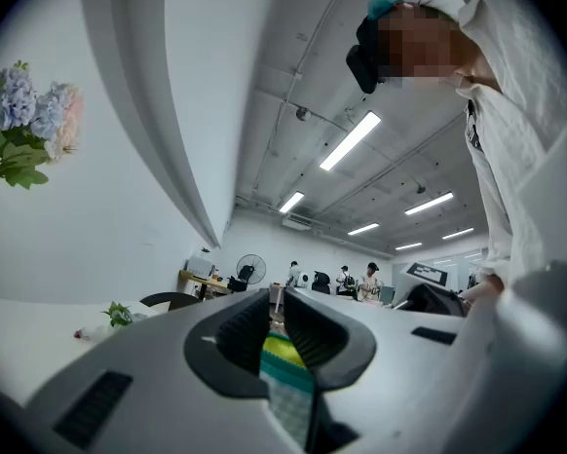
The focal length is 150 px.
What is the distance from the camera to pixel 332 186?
3.489 meters

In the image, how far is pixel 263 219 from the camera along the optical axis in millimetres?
4925

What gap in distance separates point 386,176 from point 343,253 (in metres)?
3.393

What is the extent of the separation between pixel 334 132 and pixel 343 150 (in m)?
0.483

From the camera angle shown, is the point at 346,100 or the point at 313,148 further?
the point at 313,148

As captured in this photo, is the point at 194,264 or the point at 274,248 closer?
the point at 194,264

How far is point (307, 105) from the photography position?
1.646 meters

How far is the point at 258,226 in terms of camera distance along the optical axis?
4814mm

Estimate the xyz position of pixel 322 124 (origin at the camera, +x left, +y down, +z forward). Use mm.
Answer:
(-635, -1588, 1971)

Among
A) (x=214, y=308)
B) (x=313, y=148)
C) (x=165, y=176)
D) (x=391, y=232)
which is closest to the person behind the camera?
(x=214, y=308)

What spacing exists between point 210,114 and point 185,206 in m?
0.842

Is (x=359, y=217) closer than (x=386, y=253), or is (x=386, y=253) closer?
(x=359, y=217)

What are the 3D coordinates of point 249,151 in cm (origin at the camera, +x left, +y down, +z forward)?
(63.3, -144.8, 257.3)

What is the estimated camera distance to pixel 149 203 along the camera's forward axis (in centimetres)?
64.6

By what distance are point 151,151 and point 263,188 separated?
3402mm

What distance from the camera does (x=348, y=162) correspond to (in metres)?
2.690

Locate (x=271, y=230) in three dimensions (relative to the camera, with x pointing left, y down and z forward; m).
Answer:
(0.405, 0.117, 4.909)

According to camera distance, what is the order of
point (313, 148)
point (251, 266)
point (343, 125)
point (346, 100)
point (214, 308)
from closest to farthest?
1. point (214, 308)
2. point (346, 100)
3. point (343, 125)
4. point (313, 148)
5. point (251, 266)

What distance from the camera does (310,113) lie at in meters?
1.544

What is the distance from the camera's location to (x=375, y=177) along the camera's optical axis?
9.561 feet

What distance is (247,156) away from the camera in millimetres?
2703

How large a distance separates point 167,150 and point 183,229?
3.005 ft

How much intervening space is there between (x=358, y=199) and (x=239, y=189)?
328.2cm
